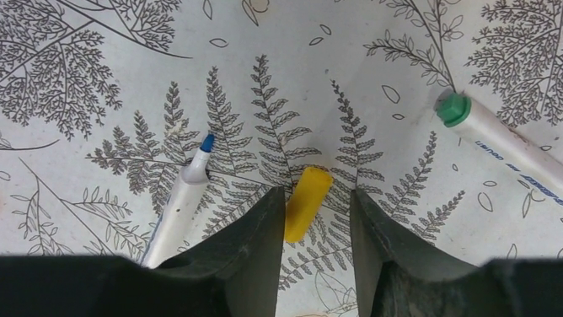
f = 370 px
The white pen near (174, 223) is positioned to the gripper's left.
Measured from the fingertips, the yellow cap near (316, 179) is 0.8 cm away.
